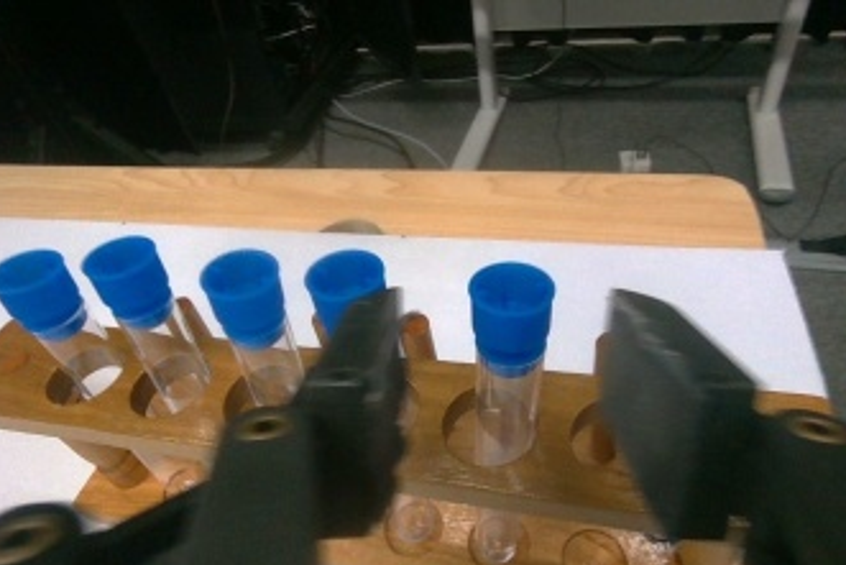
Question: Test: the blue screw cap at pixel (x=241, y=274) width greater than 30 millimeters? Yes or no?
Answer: No.

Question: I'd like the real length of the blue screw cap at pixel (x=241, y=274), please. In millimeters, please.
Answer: 22

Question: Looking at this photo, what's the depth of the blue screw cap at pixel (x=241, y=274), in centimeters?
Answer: 12

